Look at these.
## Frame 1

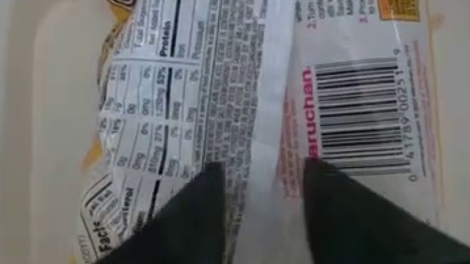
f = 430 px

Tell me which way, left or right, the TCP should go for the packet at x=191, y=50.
Left.

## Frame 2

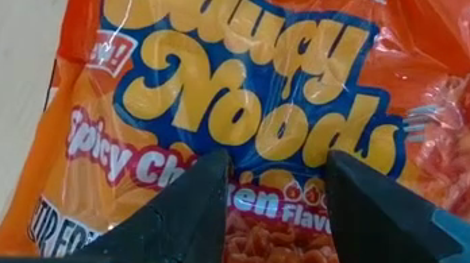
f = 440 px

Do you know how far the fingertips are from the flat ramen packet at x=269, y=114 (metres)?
0.016 m.

